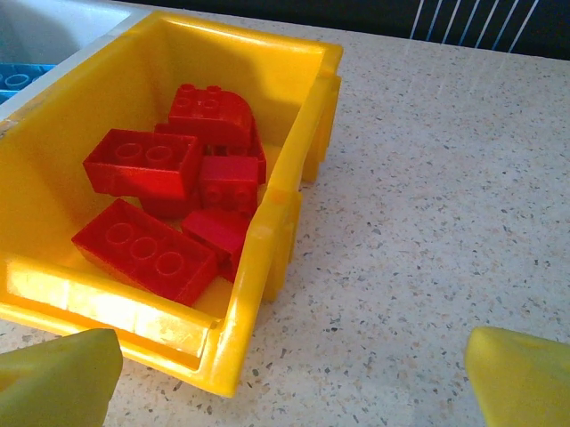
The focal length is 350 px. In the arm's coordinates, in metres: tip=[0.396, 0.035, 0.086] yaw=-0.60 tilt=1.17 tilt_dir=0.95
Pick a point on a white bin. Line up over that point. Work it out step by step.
White bin: at (53, 18)
Spot straight below the gripper: (280, 410)
Offset right in the picture ≈ -0.155 m
Offset up in the picture ≈ 0.213 m
Picture right, in the arm's axes = (cos(yaw), sin(yaw)) = (cos(-0.60), sin(-0.60)) = (0.825, -0.565)
Picture up, in the arm's axes = (-sin(yaw), cos(yaw)) = (0.565, 0.825)
Move = offset right · picture right + offset up · picture up = -0.155 · (0.825, -0.565) + 0.213 · (0.565, 0.825) = (-0.008, 0.263) m
Target = tip + move = (0.396, 0.035) + (-0.008, 0.263) = (0.388, 0.298) m
Distance to move = √((-0.008)² + 0.263²) = 0.263 m
Lined up to begin with (within 0.02 m)? 0.263 ≥ 0.02, so no
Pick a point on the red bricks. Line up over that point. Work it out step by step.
Red bricks: at (147, 164)
Spot straight below the gripper: (280, 410)
Offset right in the picture ≈ -0.071 m
Offset up in the picture ≈ 0.100 m
Picture right, in the arm's axes = (cos(yaw), sin(yaw)) = (cos(-0.60), sin(-0.60)) = (0.825, -0.565)
Picture up, in the arm's axes = (-sin(yaw), cos(yaw)) = (0.565, 0.825)
Move = offset right · picture right + offset up · picture up = -0.071 · (0.825, -0.565) + 0.100 · (0.565, 0.825) = (-0.002, 0.123) m
Target = tip + move = (0.396, 0.035) + (-0.002, 0.123) = (0.394, 0.158) m
Distance to move = √((-0.002)² + 0.123²) = 0.123 m
Lined up to begin with (within 0.02 m)? 0.123 ≥ 0.02, so no
